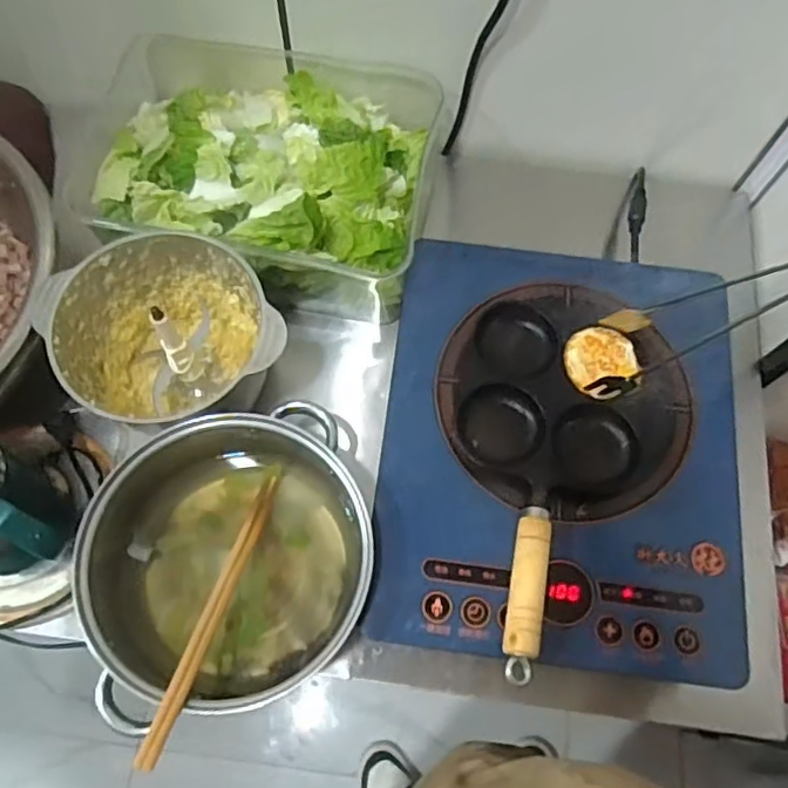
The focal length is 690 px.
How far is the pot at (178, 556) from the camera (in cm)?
60.0
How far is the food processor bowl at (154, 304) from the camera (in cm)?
66.4
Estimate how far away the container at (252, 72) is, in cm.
73.5
